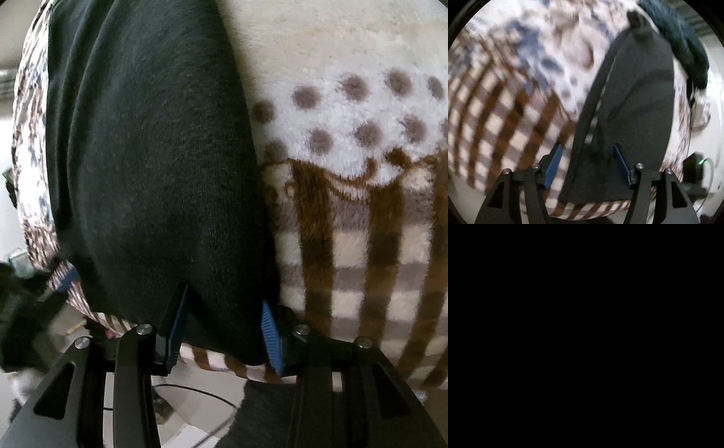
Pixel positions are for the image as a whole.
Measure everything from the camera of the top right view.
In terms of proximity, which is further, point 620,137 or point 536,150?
point 620,137

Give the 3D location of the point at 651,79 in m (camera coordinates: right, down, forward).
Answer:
(0.140, -0.082, 0.188)

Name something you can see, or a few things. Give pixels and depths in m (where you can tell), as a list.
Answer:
- dark garment [634, 110]: 0.162 m
- plush blanket [500, 106]: 0.080 m
- dark teal cloth [686, 45]
- small black box [693, 167]

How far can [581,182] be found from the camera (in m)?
0.12

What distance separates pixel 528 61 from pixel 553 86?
43 mm

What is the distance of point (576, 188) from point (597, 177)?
3.4 cm

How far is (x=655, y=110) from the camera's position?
0.610 ft

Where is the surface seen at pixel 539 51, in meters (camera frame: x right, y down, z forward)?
(-0.053, -0.075, 0.096)

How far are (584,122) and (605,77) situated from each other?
0.07 metres

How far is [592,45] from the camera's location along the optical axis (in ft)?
0.42

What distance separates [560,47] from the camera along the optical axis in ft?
0.35

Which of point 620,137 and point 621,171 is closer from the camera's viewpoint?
point 621,171

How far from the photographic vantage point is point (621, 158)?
0.298ft

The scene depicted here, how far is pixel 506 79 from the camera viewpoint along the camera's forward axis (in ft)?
0.27

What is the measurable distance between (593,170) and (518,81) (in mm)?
143

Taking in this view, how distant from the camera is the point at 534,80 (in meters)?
0.10

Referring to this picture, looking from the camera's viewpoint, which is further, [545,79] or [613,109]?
[613,109]

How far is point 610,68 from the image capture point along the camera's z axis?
0.14 m
